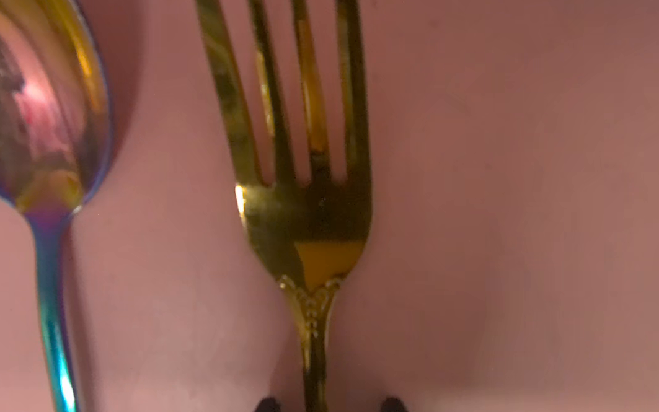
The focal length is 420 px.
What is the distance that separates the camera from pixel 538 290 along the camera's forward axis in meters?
0.09

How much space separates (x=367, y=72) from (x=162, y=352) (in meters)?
0.07

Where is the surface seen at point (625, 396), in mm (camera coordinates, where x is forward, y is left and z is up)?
(95, -66, -39)

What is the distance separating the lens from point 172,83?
0.08m

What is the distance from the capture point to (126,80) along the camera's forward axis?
7.8 cm

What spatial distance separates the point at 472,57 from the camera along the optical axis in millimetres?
76

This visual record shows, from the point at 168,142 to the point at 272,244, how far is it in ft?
0.09

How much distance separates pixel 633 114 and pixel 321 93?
5.9 cm

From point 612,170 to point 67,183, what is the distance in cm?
10.6

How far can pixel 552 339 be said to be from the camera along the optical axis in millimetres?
92

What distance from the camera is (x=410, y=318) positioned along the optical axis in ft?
0.30

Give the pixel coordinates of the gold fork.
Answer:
(305, 214)

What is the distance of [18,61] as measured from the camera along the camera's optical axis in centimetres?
6.8

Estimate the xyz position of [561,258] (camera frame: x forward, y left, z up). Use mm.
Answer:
(86, -48, -10)

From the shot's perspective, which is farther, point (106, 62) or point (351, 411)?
point (351, 411)

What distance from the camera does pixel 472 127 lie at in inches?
3.13
